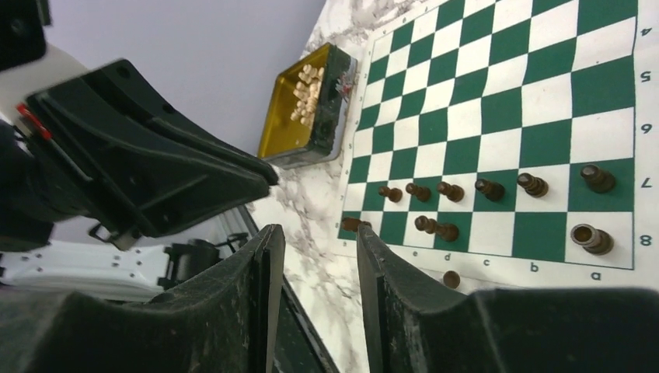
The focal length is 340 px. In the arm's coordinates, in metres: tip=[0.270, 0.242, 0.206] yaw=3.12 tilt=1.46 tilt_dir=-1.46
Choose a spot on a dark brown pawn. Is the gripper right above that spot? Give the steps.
Dark brown pawn: at (600, 180)
Going straight down, the gripper lands at: (516, 292)
Error right in the image ≈ 0.079 m
Error up in the image ≈ 0.055 m
Image right, in the arm's axes = (cos(yaw), sin(yaw)) = (cos(3.12), sin(3.12)) = (-1.000, 0.022)
Image up, in the arm's axes = (-sin(yaw), cos(yaw)) = (-0.022, -1.000)
Move = error right · image right + error up · image up = 0.079 · (-1.000, 0.022) + 0.055 · (-0.022, -1.000) = (-0.080, -0.053) m
Target = tip + move = (0.270, 0.242) + (-0.080, -0.053) = (0.190, 0.189) m
Length of the move = √((-0.080)² + (-0.053)²) = 0.096 m
Lined up (within 0.02 m)? 0.096 ≥ 0.02, so no
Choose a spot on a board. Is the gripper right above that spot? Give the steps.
Board: at (507, 87)
Going straight down, the gripper lands at: (516, 292)
Error right in the image ≈ 0.044 m, after correcting for the viewing angle (in raw pixels, the point is left of the landing spot)
Error up in the image ≈ 0.175 m
Image right, in the arm's axes = (cos(yaw), sin(yaw)) = (cos(3.12), sin(3.12)) = (-1.000, 0.022)
Image up, in the arm's axes = (-sin(yaw), cos(yaw)) = (-0.022, -1.000)
Move = error right · image right + error up · image up = 0.044 · (-1.000, 0.022) + 0.175 · (-0.022, -1.000) = (-0.048, -0.174) m
Target = tip + move = (0.270, 0.242) + (-0.048, -0.174) = (0.222, 0.068) m
Length of the move = √((-0.048)² + (-0.174)²) = 0.180 m
Lined up (within 0.02 m)? 0.180 ≥ 0.02, so no
